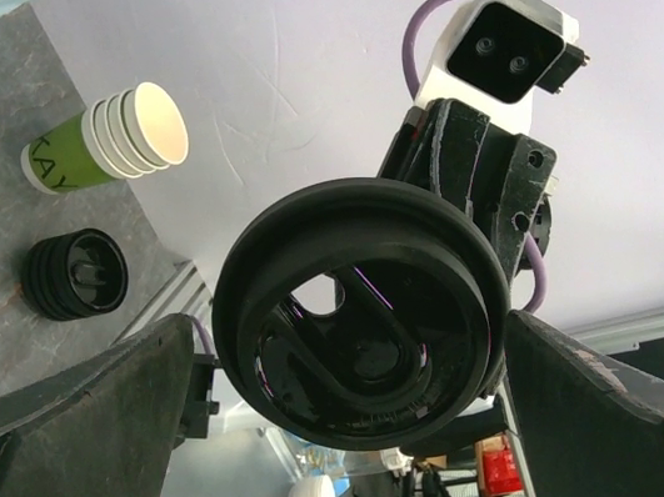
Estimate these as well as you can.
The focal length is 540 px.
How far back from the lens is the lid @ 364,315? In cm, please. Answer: Approximately 14.6 centimeters.
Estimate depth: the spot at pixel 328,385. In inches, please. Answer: 5.8 inches.
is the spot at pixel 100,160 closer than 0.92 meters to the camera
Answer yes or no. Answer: yes
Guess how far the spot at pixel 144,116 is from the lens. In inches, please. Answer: The spot at pixel 144,116 sits about 21.8 inches away.
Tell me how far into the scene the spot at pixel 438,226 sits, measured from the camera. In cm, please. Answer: Close to 14.8 centimeters.
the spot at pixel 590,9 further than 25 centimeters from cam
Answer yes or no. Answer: yes
